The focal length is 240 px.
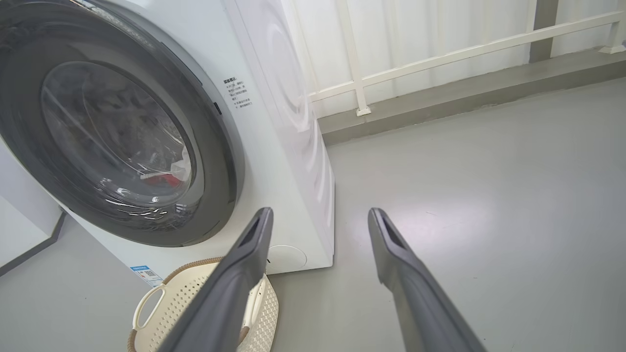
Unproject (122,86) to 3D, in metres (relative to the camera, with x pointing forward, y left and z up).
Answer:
(0.404, 0.318, 0.149)

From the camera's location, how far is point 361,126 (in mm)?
1090

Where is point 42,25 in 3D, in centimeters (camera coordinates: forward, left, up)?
(30.9, 36.6, 20.4)

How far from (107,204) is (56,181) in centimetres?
10.5

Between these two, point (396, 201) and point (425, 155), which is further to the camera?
point (425, 155)

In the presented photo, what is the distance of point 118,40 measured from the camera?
0.313 metres

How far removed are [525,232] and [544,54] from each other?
1077mm

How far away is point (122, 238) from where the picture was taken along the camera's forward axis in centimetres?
60.3

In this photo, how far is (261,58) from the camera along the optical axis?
15.94 inches

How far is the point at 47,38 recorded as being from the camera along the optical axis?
324mm

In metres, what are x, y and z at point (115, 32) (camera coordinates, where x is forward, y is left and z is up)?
(0.306, 0.253, 0.185)

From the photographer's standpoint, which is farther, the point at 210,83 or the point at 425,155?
the point at 425,155

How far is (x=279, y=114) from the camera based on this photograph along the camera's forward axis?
43.2cm

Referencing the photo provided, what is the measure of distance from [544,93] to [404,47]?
1.936 feet

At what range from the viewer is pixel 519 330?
1.271 ft

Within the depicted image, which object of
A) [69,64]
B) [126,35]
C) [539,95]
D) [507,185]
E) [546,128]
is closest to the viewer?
[126,35]

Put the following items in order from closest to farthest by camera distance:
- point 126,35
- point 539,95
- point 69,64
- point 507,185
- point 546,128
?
point 126,35
point 69,64
point 507,185
point 546,128
point 539,95

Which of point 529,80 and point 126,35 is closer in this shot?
point 126,35

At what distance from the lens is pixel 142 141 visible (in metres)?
0.556

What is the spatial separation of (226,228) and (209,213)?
0.328ft

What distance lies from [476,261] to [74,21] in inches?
31.55

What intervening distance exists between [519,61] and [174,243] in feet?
5.148

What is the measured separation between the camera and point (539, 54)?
3.508 feet
